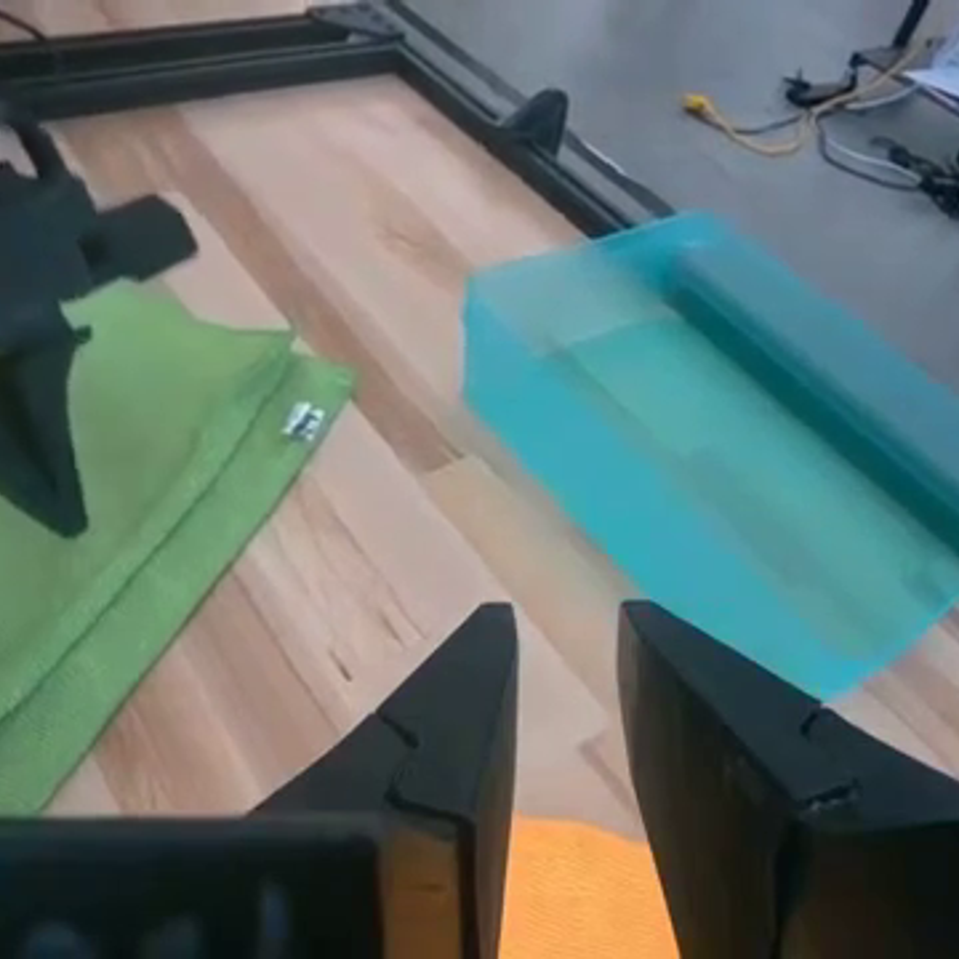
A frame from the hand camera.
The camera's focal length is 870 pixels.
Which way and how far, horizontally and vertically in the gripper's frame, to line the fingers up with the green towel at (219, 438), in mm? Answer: left 137 millimeters; down 70 millimeters
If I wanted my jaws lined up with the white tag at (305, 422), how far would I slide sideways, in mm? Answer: left 100 millimeters
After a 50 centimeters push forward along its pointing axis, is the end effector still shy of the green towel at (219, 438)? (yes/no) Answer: no
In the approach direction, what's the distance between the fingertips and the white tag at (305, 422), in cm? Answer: around 31.9 centimeters
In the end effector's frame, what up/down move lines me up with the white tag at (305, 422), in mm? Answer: down 67 millimeters
